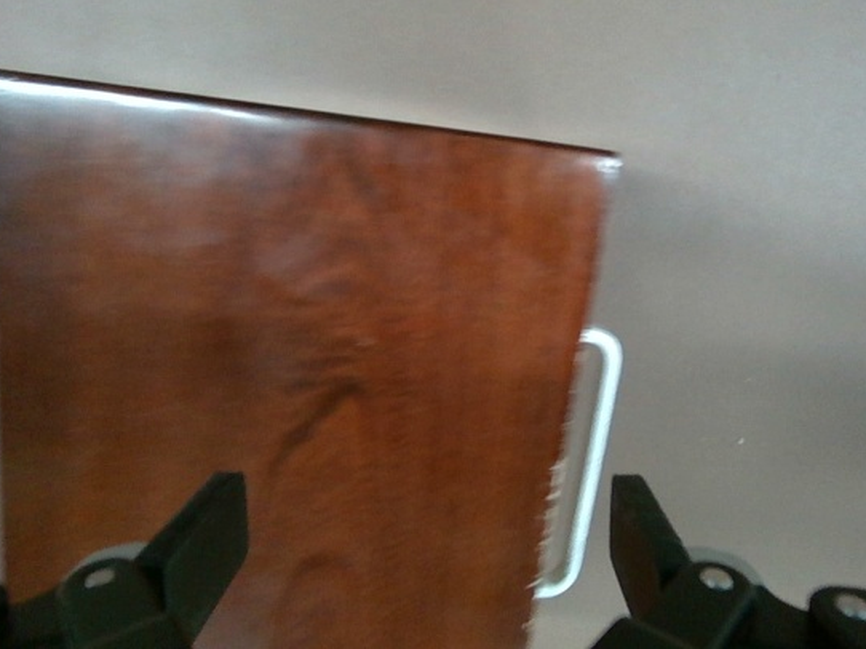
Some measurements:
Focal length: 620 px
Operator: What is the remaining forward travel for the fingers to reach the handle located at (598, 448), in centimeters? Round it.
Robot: About 35 centimeters along the axis.
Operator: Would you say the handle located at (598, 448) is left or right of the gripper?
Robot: I'm going with right.
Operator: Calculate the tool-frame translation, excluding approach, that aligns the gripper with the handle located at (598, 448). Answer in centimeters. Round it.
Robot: Shift 12 centimeters to the right and 12 centimeters down.
